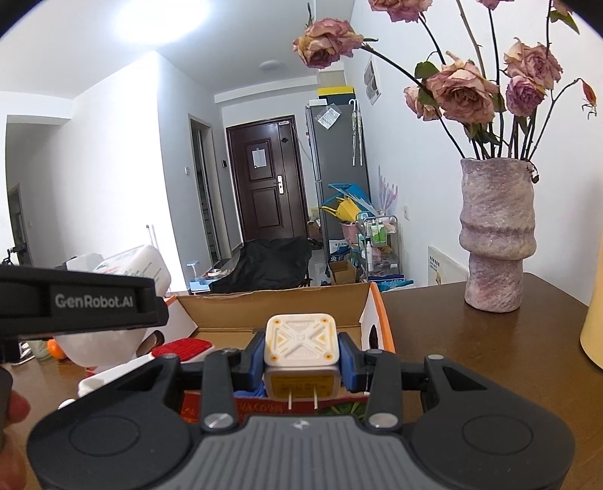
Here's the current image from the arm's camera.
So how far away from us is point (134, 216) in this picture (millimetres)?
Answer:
2524 millimetres
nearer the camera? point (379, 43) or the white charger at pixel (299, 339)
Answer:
the white charger at pixel (299, 339)
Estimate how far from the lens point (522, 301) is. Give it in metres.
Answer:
0.391 metres
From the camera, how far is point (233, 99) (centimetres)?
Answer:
395.5 centimetres
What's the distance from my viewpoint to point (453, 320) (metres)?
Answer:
0.388 metres
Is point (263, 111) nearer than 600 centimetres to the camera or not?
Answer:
yes
